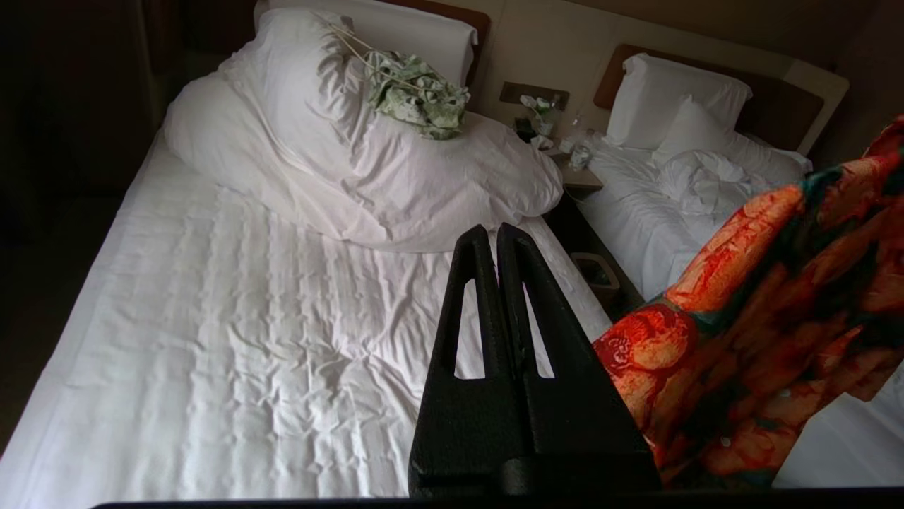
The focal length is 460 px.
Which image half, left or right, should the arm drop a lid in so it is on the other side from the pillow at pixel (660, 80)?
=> left
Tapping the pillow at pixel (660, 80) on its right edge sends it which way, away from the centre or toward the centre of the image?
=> toward the centre
